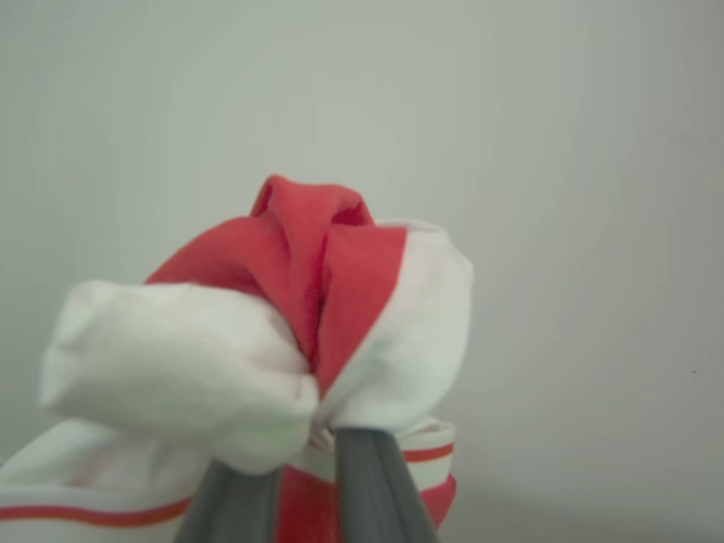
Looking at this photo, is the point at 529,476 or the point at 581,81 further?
the point at 529,476

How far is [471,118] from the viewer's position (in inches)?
19.01

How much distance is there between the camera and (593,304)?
19.99 inches

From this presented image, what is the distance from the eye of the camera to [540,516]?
0.551 m

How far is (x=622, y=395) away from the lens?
0.523 meters

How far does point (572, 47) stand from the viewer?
470 millimetres

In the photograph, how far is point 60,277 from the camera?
0.515 m

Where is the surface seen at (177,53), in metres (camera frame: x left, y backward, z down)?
(0.243, -0.477, -0.290)

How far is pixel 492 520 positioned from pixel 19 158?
903 mm

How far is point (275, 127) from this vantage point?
48.8 centimetres

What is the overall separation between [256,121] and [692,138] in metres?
0.537

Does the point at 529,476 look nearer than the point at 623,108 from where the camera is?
No

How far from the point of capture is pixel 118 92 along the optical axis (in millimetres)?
483

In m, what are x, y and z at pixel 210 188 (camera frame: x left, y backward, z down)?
(0.209, -0.498, -0.115)

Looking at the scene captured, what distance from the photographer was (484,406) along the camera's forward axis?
0.529m

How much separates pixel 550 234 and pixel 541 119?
5.46 inches

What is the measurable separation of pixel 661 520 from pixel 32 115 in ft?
3.646

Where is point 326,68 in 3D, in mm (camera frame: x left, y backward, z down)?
(46, -478, -255)

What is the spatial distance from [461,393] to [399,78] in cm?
42.3

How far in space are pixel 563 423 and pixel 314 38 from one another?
24.12 inches
